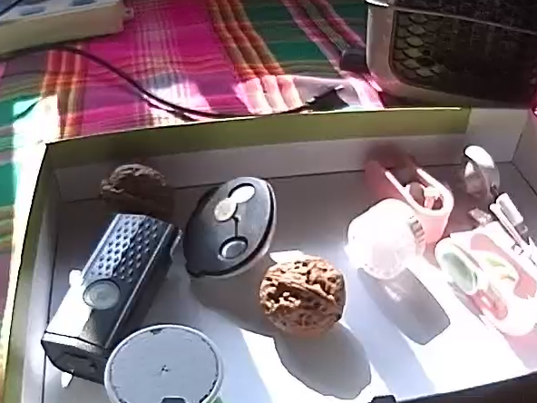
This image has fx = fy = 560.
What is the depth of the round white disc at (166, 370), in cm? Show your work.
Real size ≈ 3.4 cm
Endpoints: (104, 387), (220, 357)
Apparent size = sqrt((220 - 104)^2 + (387 - 357)^2) = 120 px
Distance = focal length * real size / apparent size = 560 * 3.4 / 120 = 15.9 cm
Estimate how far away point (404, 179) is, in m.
0.246
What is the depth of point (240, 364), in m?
0.194
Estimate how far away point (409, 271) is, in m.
0.229
